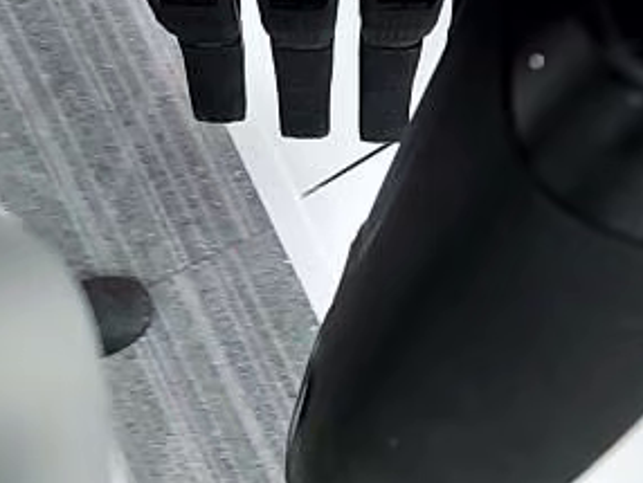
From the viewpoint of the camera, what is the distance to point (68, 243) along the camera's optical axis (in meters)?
0.602

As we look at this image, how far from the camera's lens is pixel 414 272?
48 mm

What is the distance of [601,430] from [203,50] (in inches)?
4.46

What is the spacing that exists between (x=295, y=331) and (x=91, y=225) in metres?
0.215

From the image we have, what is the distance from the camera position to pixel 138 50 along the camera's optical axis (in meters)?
0.642

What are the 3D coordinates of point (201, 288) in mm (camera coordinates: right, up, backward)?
(-111, -43, -637)

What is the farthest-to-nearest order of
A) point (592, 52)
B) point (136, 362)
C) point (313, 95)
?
point (136, 362), point (313, 95), point (592, 52)

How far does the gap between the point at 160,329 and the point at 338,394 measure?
58.3 cm

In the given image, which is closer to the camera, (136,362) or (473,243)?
(473,243)

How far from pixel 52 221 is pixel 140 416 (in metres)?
0.188

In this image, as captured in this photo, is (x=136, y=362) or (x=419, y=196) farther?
(x=136, y=362)

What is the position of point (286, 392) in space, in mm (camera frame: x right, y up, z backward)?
(-32, -142, -655)

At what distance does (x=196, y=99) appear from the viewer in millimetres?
164

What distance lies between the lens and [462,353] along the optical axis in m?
0.051

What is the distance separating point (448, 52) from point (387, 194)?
0.038 ft

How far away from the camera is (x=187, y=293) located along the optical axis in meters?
0.633

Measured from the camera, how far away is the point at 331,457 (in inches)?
2.63

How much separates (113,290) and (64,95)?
0.187 metres

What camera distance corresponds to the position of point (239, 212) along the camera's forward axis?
25.87 inches

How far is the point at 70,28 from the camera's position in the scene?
0.623 meters

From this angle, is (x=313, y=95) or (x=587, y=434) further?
(x=313, y=95)

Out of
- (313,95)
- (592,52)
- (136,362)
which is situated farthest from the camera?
(136,362)

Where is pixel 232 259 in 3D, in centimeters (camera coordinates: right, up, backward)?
(-8.4, -1.6, -65.0)
